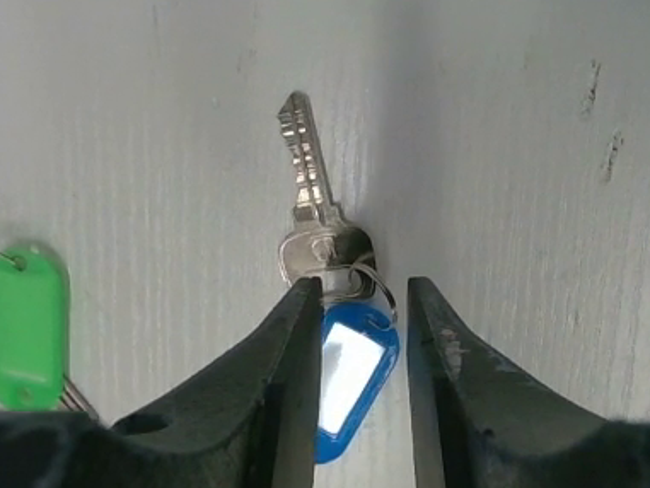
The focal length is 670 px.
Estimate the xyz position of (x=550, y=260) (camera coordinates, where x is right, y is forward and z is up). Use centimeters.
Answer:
(5.3, 15.2, -0.4)

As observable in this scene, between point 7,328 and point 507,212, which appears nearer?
point 507,212

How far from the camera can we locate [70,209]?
178 millimetres

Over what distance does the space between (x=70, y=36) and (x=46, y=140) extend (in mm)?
27

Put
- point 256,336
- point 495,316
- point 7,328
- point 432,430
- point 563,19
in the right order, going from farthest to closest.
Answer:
point 7,328 > point 495,316 > point 563,19 > point 256,336 > point 432,430

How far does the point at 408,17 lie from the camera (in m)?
0.146

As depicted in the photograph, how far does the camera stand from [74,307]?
0.608 feet

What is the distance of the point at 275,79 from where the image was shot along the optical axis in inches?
6.16

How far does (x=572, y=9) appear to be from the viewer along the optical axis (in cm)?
13.7

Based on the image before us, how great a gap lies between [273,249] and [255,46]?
0.162 ft

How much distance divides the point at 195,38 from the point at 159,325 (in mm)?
75

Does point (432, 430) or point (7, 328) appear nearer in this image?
point (432, 430)

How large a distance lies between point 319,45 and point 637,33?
0.070 m

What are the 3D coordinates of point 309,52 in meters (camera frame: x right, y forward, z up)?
(-0.003, 0.153, 0.045)

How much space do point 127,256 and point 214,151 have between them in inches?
1.49

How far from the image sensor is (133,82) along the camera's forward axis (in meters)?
0.165

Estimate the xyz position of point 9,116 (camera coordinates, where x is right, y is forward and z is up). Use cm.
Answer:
(-8.1, 17.5, 3.3)

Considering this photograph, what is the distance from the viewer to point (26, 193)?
0.180 metres

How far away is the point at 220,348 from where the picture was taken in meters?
0.178

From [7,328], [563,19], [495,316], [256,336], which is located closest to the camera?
[256,336]

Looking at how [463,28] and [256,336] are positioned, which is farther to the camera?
[463,28]

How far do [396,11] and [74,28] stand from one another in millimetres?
80

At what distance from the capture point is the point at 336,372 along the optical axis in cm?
16.7
